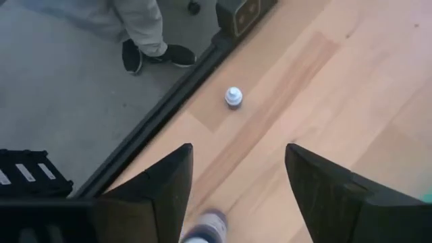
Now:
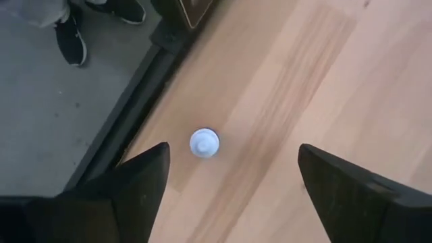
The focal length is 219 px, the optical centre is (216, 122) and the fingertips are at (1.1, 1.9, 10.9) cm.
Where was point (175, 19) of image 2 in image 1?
[227, 30]
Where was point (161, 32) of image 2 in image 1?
[218, 36]
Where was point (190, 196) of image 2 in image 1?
[218, 135]
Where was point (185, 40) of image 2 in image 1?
[231, 43]
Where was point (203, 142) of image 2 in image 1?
[234, 93]
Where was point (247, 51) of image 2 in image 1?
[268, 54]
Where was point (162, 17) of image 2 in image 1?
[221, 28]
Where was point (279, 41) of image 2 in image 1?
[289, 50]
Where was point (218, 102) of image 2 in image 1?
[245, 81]
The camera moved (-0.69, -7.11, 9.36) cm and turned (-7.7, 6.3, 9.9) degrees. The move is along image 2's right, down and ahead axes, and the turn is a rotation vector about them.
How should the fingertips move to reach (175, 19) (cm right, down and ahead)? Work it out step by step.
Match in image 1: (227, 30)
Lens distortion: small
Corrected for the turn = (227, 30) rotated by (7.7, -6.3, -9.9) degrees = (183, -6)
Disparity in y = -6 − 19 = -25 px
Pixels from centre = -6 − 122 = -128 px
Depth = (focal length × move down − pixels from centre × move ahead) / disparity = (219 × (-7.11) − (-128) × 9.36) / (-25) = (-1557.09 − (-1198.08)) / (-25) = -359.01 / (-25) = 14.4 cm
Right of the camera = (x − centre x) × depth / focal length = (175 − 216) × 14.4 / 219 = -2.7 cm
Down from the camera = (y − centre y) × depth / focal length = (19 − 122) × 14.4 / 219 = -6.8 cm
Offset = (right, down, depth) − fingertips = (-2.7, -6.8, 14.4) − (1.1, 1.9, 10.9) = (-3.8, -8.7, 3.5) cm
Is that point where the fingertips would close? no
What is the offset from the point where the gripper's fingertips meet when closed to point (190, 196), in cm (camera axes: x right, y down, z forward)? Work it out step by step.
Match in image 1: (218, 135)
Lens distortion: small
Corrected for the turn = (218, 135) rotated by (7.7, -6.3, -9.9) degrees = (194, 107)
Disparity in y = 107 − 196 = -89 px
Pixels from centre = 107 − 122 = -15 px
Depth = (focal length × move down − pixels from centre × move ahead) / disparity = (219 × (-7.11) − (-15) × 9.36) / (-89) = (-1557.09 − (-140.4)) / (-89) = -1416.69 / (-89) = 15.9 cm
Right of the camera = (x − centre x) × depth / focal length = (190 − 216) × 15.9 / 219 = -1.9 cm
Down from the camera = (y − centre y) × depth / focal length = (196 − 122) × 15.9 / 219 = 5.4 cm
Offset = (right, down, depth) − fingertips = (-1.9, 5.4, 15.9) − (1.1, 1.9, 10.9) = (-3.0, 3.5, 5.0) cm
Is that point where the fingertips would close? no
